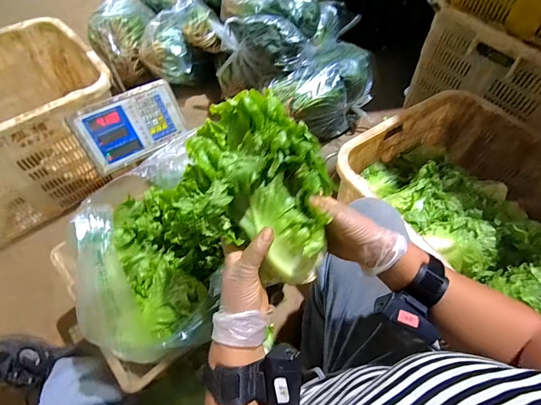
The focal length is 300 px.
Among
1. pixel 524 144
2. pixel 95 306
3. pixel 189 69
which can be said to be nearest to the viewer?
pixel 95 306

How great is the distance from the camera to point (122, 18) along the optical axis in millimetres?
1161

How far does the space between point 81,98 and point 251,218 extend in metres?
0.678

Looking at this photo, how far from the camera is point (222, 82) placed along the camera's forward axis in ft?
3.899

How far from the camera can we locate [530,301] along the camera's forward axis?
0.575 m

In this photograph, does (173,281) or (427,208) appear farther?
(427,208)

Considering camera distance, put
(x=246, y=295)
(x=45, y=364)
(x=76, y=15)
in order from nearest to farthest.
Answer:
(x=246, y=295) → (x=45, y=364) → (x=76, y=15)

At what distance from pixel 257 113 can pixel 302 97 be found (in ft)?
2.406

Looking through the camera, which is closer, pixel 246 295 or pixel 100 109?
pixel 246 295

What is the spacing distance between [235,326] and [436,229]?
0.544 metres

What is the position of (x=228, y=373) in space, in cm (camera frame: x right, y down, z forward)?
(-4.2, 17.0, 30.2)

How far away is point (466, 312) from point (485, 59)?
718 mm

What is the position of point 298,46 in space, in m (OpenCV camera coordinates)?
(0.093, -0.512, 0.999)

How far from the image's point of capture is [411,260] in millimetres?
360

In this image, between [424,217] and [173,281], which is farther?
[424,217]

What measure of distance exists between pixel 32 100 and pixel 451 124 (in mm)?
1367

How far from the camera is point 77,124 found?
667 mm

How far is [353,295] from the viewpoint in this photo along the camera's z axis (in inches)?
19.30

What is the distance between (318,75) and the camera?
1025 millimetres

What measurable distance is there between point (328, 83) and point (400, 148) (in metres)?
0.333

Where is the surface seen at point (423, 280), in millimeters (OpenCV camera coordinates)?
(177, 90, 350)

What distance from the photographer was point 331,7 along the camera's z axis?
123.0 centimetres

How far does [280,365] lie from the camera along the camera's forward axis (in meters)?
0.296
